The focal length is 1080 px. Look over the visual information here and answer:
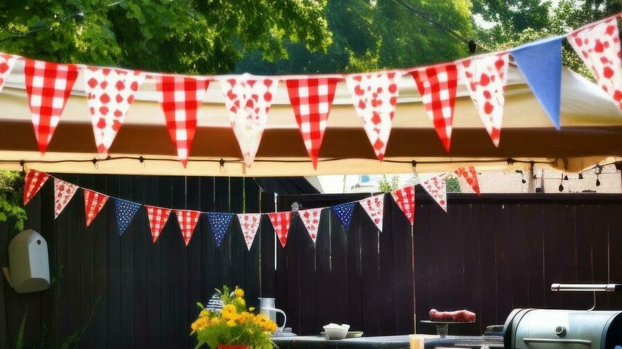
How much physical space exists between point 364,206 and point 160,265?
235 centimetres

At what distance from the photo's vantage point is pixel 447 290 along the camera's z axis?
30.6ft

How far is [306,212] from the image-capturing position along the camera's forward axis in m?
8.13

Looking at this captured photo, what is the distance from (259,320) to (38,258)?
4086 millimetres

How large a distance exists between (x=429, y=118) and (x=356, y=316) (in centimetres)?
447

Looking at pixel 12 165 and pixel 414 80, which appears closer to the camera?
pixel 414 80

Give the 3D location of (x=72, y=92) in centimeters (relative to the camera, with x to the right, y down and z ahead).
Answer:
(-110, -38, 495)

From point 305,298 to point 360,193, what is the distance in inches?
41.1

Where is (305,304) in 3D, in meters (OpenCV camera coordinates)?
(-0.05, 1.13, 9.41)

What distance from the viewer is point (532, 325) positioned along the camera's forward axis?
6930mm

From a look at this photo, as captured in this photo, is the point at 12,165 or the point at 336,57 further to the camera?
the point at 336,57

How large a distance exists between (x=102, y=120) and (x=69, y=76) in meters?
0.24

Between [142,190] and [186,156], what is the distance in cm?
474

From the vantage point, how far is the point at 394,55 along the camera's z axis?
91.0 ft

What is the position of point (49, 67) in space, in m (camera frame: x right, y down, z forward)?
(-1.13, -0.47, 4.67)

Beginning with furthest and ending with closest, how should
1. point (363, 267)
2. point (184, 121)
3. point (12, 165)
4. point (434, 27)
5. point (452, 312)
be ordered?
1. point (434, 27)
2. point (363, 267)
3. point (452, 312)
4. point (12, 165)
5. point (184, 121)

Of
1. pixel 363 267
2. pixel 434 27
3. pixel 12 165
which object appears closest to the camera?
pixel 12 165

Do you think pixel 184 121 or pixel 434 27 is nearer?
pixel 184 121

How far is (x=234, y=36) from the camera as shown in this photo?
41.6 ft

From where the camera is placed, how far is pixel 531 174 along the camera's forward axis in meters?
7.34

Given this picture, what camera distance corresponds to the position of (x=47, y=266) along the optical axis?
9001 mm

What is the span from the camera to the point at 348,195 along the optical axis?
9225 millimetres

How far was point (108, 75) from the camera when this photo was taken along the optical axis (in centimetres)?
472
